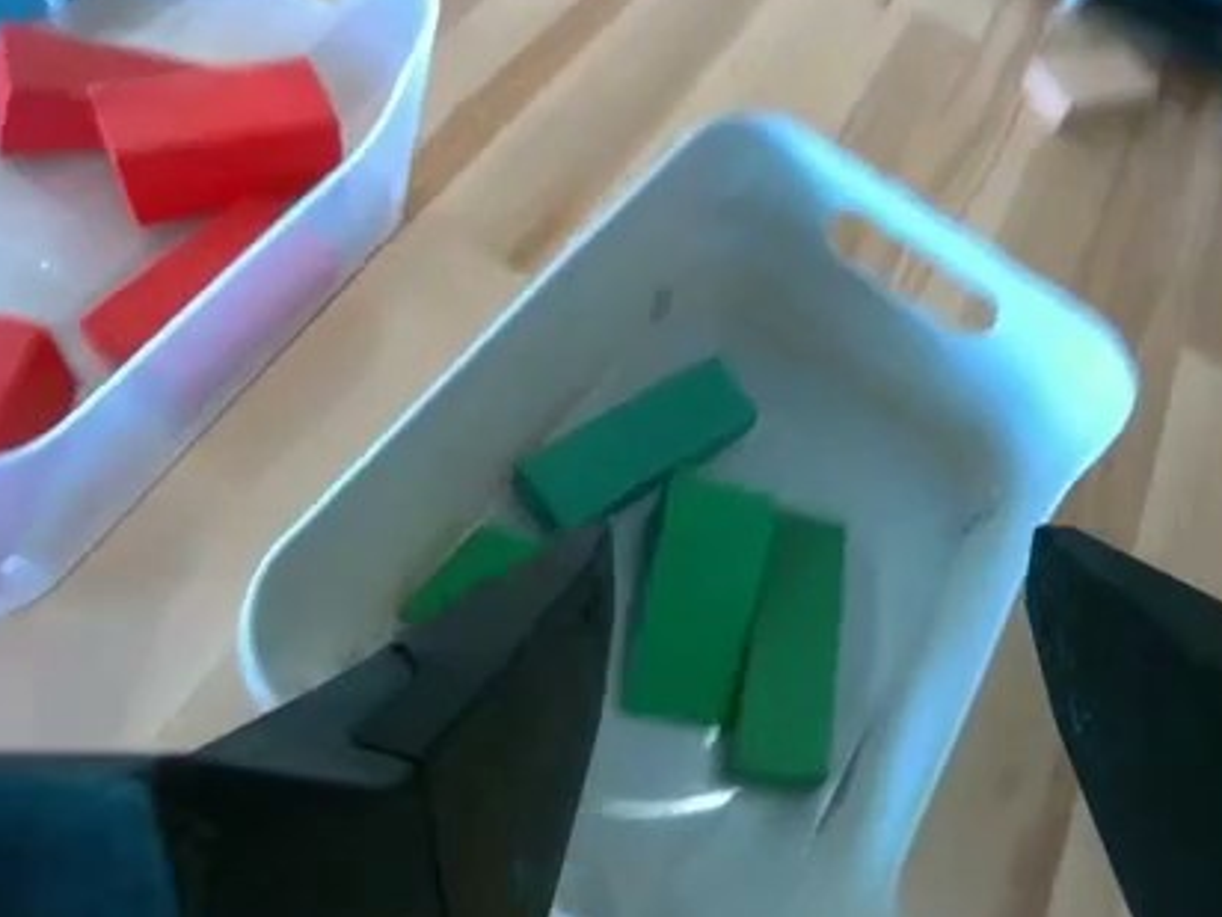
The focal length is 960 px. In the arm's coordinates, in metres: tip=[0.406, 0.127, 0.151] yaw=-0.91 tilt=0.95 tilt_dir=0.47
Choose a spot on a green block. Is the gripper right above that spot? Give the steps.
Green block: pixel (689, 416)
Spot straight below the gripper: (626, 820)
Offset right in the picture ≈ 0.008 m
Offset up in the picture ≈ 0.111 m
Picture right, in the arm's axes = (cos(yaw), sin(yaw)) = (cos(-0.91), sin(-0.91)) = (0.614, -0.790)
Picture up, in the arm's axes = (-sin(yaw), cos(yaw)) = (0.790, 0.614)
Move = offset right × picture right + offset up × picture up = 0.008 × (0.614, -0.790) + 0.111 × (0.790, 0.614) = (0.093, 0.062) m
New position = tip + move = (0.406, 0.127) + (0.093, 0.062) = (0.499, 0.189) m
Length of the move = √(0.093² + 0.062²) = 0.112 m
Lined up (within 0.02 m)? 0.112 ≥ 0.02, so no
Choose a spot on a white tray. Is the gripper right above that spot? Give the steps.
White tray: pixel (932, 428)
Spot straight below the gripper: (626, 820)
Offset right in the picture ≈ 0.091 m
Offset up in the picture ≈ 0.123 m
Picture right, in the arm's axes = (cos(yaw), sin(yaw)) = (cos(-0.91), sin(-0.91)) = (0.614, -0.790)
Picture up, in the arm's axes = (-sin(yaw), cos(yaw)) = (0.790, 0.614)
Move = offset right × picture right + offset up × picture up = 0.091 × (0.614, -0.790) + 0.123 × (0.790, 0.614) = (0.153, 0.004) m
New position = tip + move = (0.406, 0.127) + (0.153, 0.004) = (0.559, 0.131) m
Length of the move = √(0.153² + 0.004²) = 0.153 m
Lined up (within 0.02 m)? 0.153 ≥ 0.02, so no
